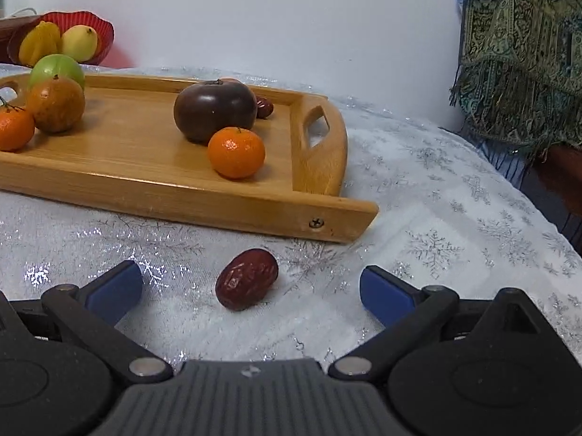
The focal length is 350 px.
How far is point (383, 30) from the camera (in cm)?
63.5
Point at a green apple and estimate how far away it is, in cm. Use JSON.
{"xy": [52, 65], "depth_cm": 28.8}
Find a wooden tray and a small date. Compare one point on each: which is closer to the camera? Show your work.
Wooden tray: pixel (126, 159), depth ≈ 24.2 cm
Small date: pixel (249, 276), depth ≈ 14.8 cm
Compare the depths: 14.8 < 24.2
Closer to the camera: small date
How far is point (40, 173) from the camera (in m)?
0.186
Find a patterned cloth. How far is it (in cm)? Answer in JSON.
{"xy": [535, 80], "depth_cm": 49.5}
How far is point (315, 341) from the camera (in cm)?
13.8
